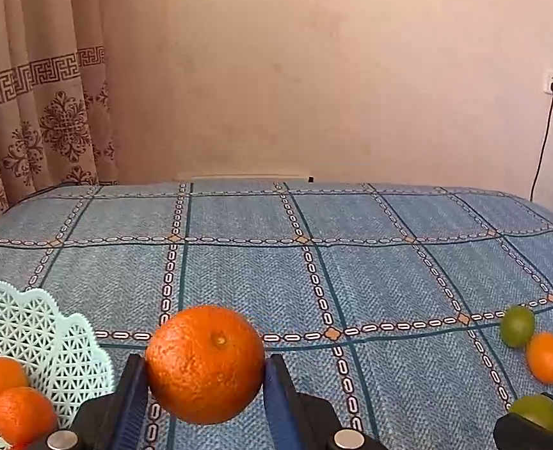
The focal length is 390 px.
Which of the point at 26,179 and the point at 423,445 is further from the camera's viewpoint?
the point at 26,179

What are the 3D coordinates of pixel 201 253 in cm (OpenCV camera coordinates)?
(-6.9, 2.6, 36.1)

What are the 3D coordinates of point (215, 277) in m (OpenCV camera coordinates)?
(-0.052, 0.045, 0.333)

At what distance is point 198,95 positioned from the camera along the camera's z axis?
3.403 ft

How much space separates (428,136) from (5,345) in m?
1.227

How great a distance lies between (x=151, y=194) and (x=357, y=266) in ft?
0.911

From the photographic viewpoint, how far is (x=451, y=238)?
1.434 ft

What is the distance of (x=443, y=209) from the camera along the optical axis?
0.504 m

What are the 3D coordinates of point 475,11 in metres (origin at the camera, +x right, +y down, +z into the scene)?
(0.661, -0.678, 1.006)

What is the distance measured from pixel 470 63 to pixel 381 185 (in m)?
0.846

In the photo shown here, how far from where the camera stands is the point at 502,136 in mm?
1199

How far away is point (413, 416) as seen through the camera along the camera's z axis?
0.754 ft

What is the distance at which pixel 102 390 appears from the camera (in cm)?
17.8

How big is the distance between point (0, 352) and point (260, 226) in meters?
0.283

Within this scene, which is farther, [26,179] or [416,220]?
[26,179]

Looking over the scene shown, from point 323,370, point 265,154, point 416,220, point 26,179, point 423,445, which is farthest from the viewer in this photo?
point 265,154

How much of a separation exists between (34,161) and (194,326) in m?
0.612

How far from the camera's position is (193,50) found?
0.978 m

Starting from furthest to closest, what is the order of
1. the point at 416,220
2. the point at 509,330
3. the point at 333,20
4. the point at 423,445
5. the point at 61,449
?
the point at 333,20
the point at 416,220
the point at 509,330
the point at 423,445
the point at 61,449

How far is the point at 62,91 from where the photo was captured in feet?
2.091

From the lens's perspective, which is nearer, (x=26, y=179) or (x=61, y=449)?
(x=61, y=449)

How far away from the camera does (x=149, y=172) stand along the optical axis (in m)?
1.115

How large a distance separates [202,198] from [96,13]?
724 mm
